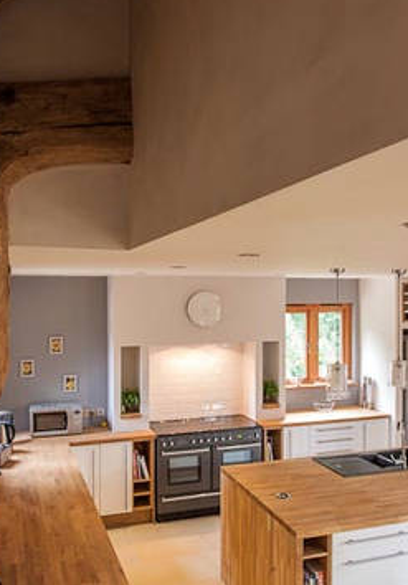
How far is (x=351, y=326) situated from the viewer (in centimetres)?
589

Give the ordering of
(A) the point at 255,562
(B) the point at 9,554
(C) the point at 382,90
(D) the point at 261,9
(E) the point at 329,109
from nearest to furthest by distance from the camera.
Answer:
1. (C) the point at 382,90
2. (E) the point at 329,109
3. (D) the point at 261,9
4. (B) the point at 9,554
5. (A) the point at 255,562

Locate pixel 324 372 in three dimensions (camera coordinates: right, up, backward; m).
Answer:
(1.21, -0.80, -5.85)

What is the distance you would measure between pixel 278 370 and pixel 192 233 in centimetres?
397

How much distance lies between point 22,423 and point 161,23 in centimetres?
401

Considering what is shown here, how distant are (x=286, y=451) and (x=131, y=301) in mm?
1870

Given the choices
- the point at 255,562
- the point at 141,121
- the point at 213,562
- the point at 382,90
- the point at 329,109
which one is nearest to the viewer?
the point at 382,90

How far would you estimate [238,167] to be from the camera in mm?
977

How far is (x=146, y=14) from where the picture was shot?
1704mm

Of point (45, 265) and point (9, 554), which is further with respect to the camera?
point (45, 265)

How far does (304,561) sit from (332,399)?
278cm

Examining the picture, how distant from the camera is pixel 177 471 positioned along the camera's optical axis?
15.7 feet

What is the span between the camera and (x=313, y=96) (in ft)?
2.35

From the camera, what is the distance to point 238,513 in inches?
140

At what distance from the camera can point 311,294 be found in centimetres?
577

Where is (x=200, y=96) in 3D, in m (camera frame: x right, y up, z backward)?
(-0.01, 0.39, -1.20)

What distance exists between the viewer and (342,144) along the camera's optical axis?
64cm

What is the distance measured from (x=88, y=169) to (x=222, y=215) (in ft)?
4.12

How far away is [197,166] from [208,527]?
13.3 feet

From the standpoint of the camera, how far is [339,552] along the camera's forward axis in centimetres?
288

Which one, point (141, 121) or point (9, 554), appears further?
point (9, 554)

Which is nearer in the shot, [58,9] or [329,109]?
[329,109]

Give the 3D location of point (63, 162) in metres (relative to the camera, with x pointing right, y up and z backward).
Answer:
(-0.46, 0.42, -1.94)
